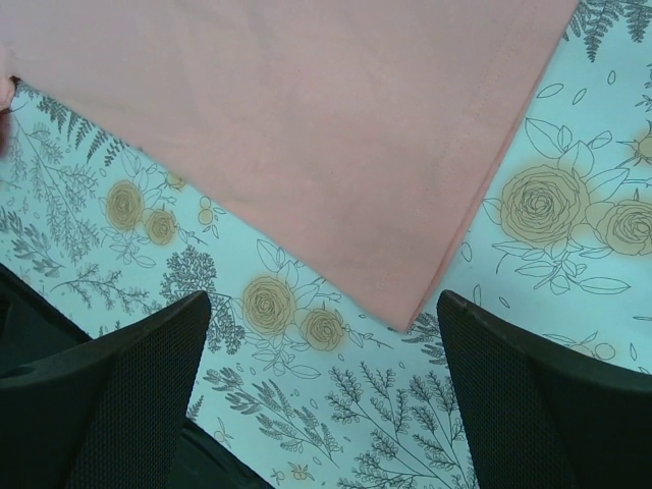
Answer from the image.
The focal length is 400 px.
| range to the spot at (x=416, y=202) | 22.6 cm |
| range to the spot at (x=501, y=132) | 20.9 cm |
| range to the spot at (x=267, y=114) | 26.1 cm |
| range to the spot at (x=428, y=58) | 22.2 cm |
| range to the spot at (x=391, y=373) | 23.4 cm |
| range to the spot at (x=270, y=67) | 26.0 cm |
